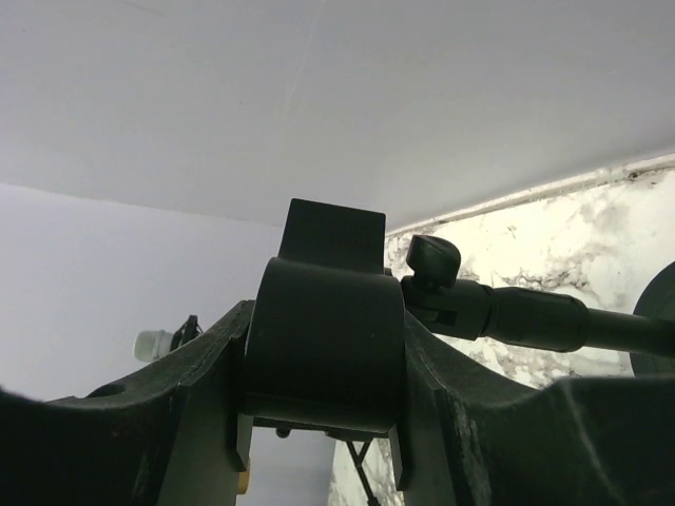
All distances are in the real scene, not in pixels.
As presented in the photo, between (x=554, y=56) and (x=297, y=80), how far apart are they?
0.148m

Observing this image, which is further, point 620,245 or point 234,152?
point 234,152

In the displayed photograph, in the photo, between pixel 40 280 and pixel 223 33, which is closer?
pixel 223 33

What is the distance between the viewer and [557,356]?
32.1 cm

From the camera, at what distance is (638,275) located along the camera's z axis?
26.6cm

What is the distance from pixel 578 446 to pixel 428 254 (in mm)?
122

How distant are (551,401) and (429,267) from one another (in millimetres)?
117

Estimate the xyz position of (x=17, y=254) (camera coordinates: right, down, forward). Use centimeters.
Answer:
(-60.9, -0.1, 77.2)

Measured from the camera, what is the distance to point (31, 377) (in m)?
0.758

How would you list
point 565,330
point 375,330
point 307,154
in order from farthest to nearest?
point 307,154
point 565,330
point 375,330

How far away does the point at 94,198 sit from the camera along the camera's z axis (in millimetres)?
809

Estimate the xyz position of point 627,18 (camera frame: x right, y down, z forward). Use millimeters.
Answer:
(118, -98, 169)

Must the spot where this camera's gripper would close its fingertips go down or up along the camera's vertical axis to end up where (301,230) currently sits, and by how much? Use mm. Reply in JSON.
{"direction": "up", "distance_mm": 29}

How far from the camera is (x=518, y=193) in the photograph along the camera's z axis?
0.405 metres

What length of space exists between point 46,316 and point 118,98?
62.8 cm

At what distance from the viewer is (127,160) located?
1.689ft

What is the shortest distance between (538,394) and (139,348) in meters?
0.615

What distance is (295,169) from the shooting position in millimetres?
464

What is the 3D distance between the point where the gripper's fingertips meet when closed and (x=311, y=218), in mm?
35

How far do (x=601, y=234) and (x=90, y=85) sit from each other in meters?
0.399

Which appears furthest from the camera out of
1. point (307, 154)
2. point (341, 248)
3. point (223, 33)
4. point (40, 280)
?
point (40, 280)

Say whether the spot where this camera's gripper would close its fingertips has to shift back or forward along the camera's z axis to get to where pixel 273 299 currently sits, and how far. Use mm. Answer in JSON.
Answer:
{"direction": "back", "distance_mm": 42}

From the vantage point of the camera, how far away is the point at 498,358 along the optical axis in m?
0.389

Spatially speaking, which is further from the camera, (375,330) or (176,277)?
(176,277)

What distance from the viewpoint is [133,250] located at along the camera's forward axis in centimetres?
81.7

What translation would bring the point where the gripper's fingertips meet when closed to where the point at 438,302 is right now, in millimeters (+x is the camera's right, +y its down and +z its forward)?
(44, -2, 11)

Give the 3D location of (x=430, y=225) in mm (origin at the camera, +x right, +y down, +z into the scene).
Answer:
(127, -42, 582)
